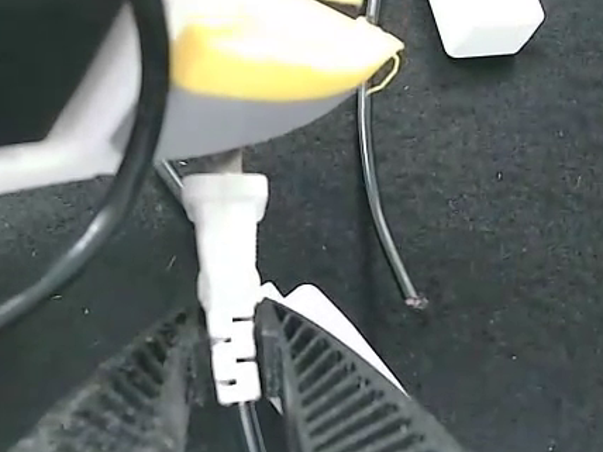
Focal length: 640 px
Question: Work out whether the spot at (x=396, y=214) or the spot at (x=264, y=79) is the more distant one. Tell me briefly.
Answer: Looks like the spot at (x=396, y=214).

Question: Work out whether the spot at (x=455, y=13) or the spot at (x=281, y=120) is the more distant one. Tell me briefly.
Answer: Looks like the spot at (x=455, y=13).

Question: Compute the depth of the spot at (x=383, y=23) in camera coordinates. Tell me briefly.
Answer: Approximately 0.232 m.

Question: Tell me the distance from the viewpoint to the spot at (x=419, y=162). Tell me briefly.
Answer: 0.219 m or so.

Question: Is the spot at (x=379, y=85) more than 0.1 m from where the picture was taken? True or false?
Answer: true

